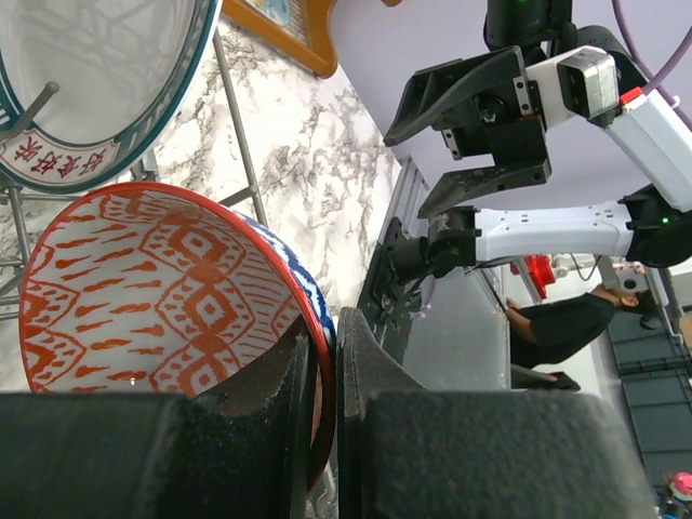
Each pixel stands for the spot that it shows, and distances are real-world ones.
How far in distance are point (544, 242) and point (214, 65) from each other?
18.35 inches

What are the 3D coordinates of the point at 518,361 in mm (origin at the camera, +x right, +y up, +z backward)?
(783, -448, -1963)

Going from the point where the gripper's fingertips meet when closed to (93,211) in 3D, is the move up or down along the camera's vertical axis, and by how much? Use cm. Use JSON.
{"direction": "up", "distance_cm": 3.6}

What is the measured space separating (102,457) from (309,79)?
684 millimetres

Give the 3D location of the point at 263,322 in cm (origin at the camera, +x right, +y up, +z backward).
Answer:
(-3.4, -2.2, -16.6)

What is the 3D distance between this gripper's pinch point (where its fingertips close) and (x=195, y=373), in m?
0.069

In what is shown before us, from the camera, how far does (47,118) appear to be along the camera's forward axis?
8.82 inches

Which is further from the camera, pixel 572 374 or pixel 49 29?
pixel 572 374

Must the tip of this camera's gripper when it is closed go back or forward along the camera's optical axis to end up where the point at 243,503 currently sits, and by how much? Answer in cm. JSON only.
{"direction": "back", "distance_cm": 10.2}

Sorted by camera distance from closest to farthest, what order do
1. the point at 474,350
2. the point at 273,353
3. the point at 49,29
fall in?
1. the point at 273,353
2. the point at 49,29
3. the point at 474,350

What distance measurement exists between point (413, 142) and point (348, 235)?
36.0cm

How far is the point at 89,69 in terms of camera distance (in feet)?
0.686

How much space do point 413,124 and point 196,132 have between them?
0.218 meters

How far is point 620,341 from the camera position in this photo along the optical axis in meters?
2.486

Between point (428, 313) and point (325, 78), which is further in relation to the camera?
point (428, 313)

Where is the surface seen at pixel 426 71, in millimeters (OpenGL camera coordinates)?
(68, 171, -373)

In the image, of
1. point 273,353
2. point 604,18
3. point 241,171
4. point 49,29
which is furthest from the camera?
point 604,18

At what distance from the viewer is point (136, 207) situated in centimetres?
13.5

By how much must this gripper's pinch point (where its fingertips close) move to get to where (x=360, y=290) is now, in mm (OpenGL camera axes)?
(22, -17, -445)

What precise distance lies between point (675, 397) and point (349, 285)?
2353mm

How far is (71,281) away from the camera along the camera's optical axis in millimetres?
152

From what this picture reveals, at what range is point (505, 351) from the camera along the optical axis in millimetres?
1086

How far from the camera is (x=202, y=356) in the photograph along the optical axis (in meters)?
0.177

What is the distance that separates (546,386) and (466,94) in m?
1.757

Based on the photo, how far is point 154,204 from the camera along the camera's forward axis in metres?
0.134

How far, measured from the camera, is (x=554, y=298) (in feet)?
6.497

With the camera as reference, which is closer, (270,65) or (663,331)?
(270,65)
